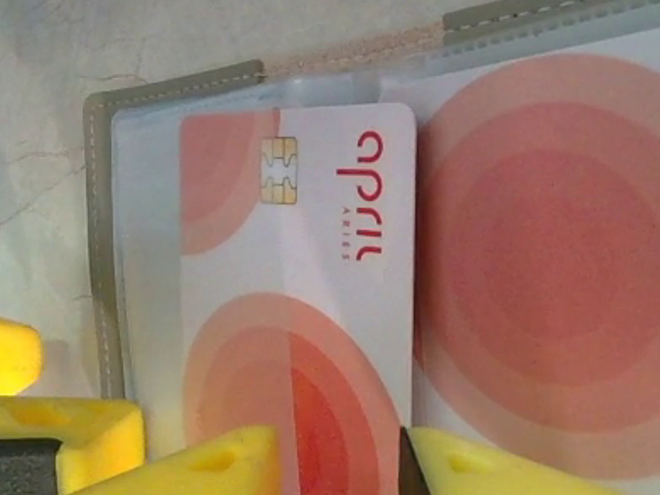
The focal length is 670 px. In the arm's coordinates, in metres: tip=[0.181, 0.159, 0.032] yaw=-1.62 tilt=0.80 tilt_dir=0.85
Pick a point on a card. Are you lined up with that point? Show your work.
Card: at (294, 195)
Going straight down, the gripper lands at: (381, 440)
Error right in the picture ~ -0.015 m
Error up in the picture ~ 0.037 m
Picture right, in the arm's axes = (cos(yaw), sin(yaw)) = (cos(-1.62), sin(-1.62)) = (-0.049, -0.999)
Picture up, in the arm's axes = (-sin(yaw), cos(yaw)) = (0.999, -0.049)
Move = error right * picture right + error up * picture up = -0.015 * (-0.049, -0.999) + 0.037 * (0.999, -0.049) = (0.038, 0.013) m
Goal = tip + move = (0.181, 0.159) + (0.038, 0.013) = (0.219, 0.172) m
Distance to move = sqrt(0.038**2 + 0.013**2) = 0.040 m
Lined up (within 0.02 m)? 0.040 >= 0.02, so no
